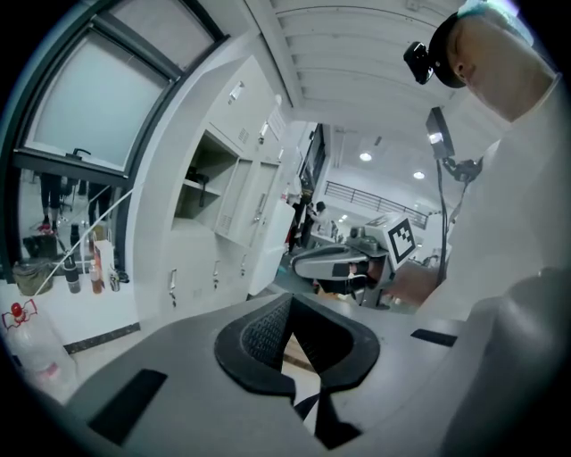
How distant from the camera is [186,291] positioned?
0.569m

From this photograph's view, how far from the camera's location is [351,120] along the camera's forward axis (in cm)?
140.2

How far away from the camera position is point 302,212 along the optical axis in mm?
2237

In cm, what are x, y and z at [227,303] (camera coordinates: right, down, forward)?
(-49.9, 62.8, 97.0)

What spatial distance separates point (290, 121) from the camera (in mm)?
1715

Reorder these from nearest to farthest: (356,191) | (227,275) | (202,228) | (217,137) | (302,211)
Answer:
(217,137)
(202,228)
(227,275)
(302,211)
(356,191)

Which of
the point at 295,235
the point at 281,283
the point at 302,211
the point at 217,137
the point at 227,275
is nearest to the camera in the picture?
the point at 217,137

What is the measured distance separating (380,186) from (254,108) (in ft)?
20.782

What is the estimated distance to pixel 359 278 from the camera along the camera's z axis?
0.615 ft

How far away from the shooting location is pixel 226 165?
2.261 ft

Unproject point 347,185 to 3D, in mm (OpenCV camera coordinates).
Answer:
(2674, -1911, 5601)

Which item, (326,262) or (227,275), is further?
(227,275)

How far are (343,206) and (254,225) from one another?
18.971ft

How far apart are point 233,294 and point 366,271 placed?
1139 millimetres

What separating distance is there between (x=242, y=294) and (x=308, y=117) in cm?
242.4

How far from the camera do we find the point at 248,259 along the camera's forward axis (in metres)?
1.093

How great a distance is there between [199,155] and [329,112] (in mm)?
1709

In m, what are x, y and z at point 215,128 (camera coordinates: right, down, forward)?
(-0.300, -0.415, 0.445)

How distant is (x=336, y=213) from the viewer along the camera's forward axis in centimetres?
575.0

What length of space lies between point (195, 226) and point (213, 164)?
0.390 metres

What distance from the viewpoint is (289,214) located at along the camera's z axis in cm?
155.7

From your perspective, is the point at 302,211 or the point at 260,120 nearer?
the point at 260,120

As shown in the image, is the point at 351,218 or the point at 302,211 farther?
the point at 351,218
